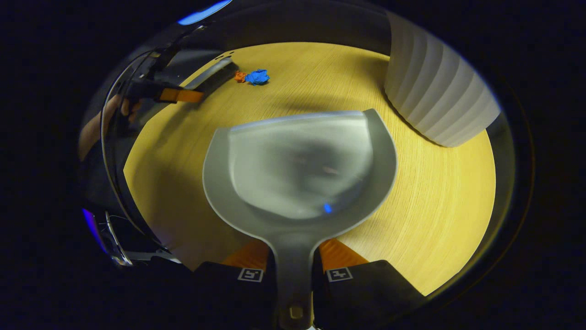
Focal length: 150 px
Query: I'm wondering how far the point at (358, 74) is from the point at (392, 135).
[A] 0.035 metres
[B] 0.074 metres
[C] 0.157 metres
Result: C
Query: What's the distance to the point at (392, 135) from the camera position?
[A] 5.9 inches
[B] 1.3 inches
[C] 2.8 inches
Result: A
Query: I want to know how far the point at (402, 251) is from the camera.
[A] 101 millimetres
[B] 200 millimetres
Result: A
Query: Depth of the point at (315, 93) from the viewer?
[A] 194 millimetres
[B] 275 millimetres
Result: A
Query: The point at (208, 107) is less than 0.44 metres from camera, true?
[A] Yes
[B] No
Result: A
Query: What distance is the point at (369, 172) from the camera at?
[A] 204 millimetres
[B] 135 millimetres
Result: B
